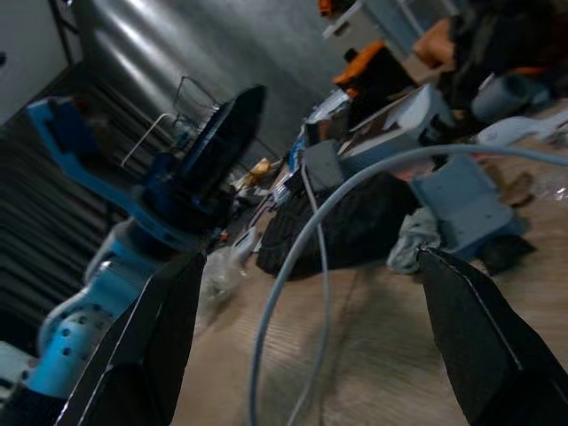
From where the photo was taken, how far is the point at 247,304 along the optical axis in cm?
50.0

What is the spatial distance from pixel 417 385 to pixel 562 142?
0.192m

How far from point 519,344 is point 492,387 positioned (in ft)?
0.033

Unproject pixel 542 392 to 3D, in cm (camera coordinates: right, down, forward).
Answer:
(4.4, 3.1, 6.1)

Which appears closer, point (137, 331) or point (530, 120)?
point (137, 331)

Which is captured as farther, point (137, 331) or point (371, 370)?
point (371, 370)

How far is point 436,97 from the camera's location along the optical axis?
34.6 cm

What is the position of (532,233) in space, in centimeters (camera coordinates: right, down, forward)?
(15.0, 1.5, 21.6)

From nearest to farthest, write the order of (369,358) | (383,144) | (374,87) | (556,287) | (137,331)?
(137,331), (556,287), (369,358), (383,144), (374,87)

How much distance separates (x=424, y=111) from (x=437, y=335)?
0.928ft

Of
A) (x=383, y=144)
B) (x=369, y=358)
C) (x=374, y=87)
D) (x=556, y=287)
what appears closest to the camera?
(x=556, y=287)

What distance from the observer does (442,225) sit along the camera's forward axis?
265 millimetres

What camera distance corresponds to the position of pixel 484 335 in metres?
0.072

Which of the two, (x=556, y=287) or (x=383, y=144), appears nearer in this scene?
(x=556, y=287)

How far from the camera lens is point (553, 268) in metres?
0.192

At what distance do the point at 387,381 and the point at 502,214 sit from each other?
13.1cm

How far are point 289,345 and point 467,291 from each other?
0.283 m

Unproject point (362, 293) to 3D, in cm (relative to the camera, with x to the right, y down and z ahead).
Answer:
(6.8, 7.3, 31.1)

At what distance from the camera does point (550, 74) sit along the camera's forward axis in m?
0.285

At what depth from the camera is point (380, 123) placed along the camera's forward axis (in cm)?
39.6

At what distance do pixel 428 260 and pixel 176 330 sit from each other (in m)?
0.069

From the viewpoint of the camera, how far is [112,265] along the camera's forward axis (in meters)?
0.259

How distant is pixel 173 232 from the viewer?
251 mm
